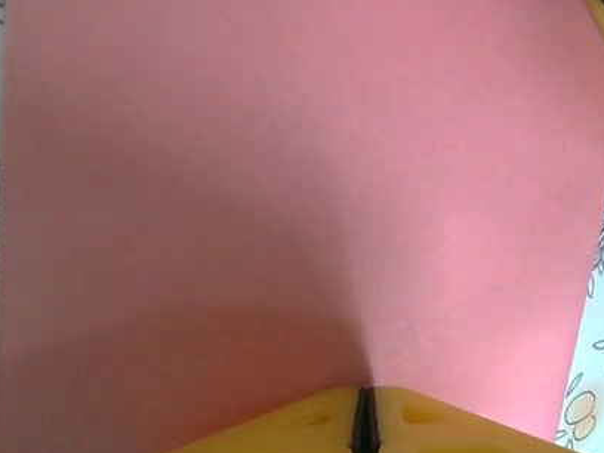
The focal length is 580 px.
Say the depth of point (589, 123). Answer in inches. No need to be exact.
4 in
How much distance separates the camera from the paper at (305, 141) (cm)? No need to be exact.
8 cm
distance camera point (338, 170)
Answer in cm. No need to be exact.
8 cm
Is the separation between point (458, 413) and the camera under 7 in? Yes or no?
yes
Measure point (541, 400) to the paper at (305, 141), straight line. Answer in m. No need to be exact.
0.08 m
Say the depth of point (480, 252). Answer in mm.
96 mm
